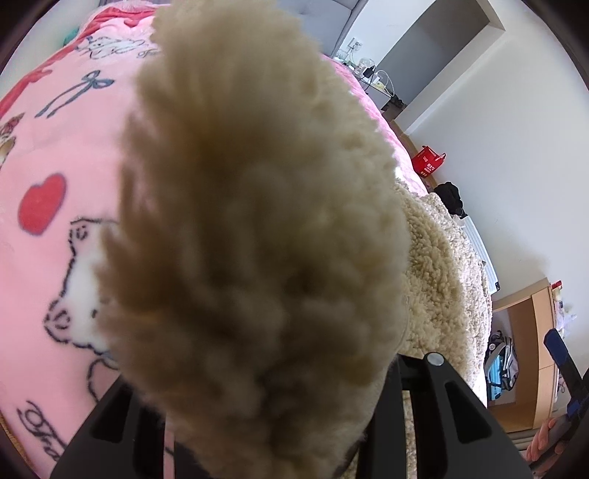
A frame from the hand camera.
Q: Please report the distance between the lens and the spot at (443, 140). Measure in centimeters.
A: 173.7
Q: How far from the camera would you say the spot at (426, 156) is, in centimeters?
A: 171.1
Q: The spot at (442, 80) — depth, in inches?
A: 60.4
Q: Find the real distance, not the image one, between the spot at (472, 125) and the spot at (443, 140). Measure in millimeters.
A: 379
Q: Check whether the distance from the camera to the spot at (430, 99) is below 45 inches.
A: no
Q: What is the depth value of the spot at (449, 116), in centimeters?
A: 162.6
